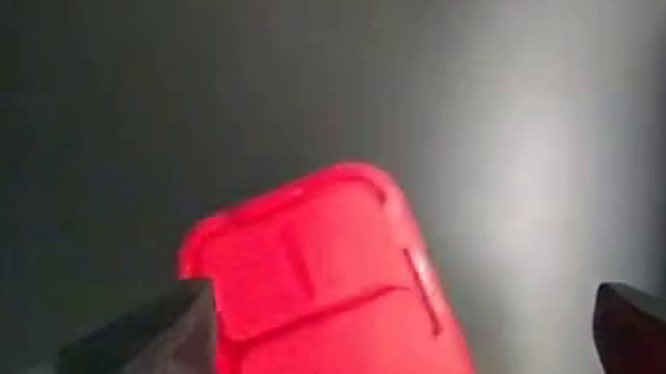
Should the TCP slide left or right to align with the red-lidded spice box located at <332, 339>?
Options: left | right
left
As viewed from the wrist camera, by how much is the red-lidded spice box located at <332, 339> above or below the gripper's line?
1.2 cm down.
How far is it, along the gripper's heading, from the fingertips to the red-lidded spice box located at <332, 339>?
0.7 cm.
